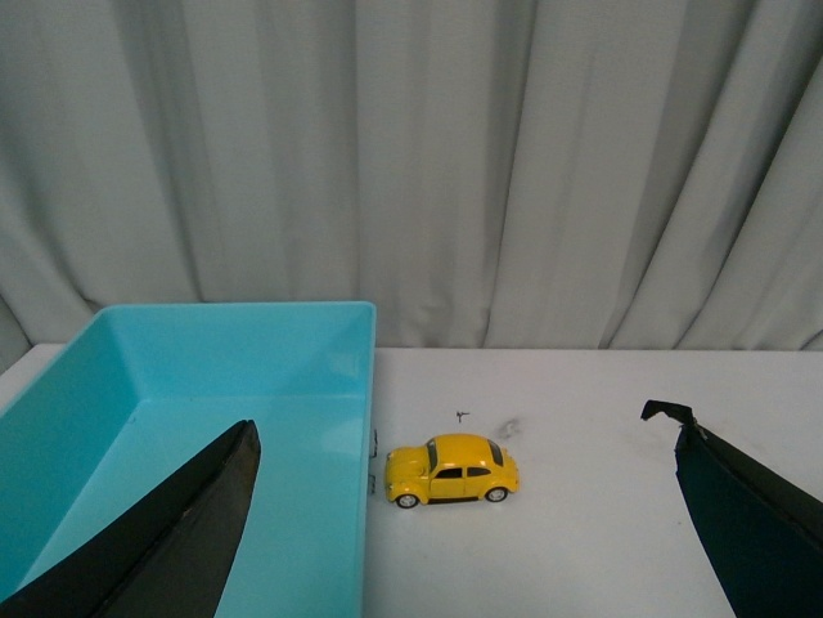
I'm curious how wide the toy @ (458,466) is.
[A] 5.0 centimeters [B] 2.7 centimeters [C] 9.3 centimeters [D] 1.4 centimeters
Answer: A
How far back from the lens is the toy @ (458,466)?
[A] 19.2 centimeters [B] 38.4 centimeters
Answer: B
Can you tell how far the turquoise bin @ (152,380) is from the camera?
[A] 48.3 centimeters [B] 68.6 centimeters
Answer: A
